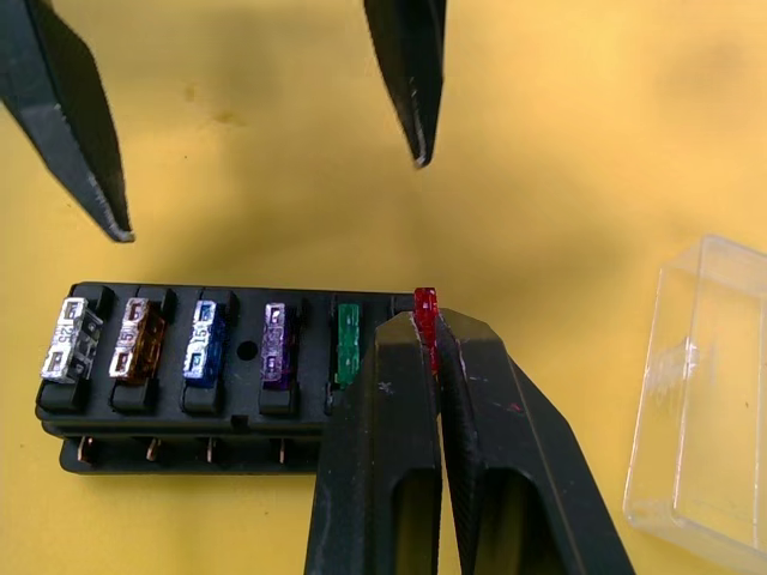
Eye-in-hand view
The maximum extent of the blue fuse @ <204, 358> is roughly 2.0 centimeters.
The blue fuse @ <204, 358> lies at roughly 10.8 centimeters from the camera.
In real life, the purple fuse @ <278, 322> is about 2.1 centimeters long.
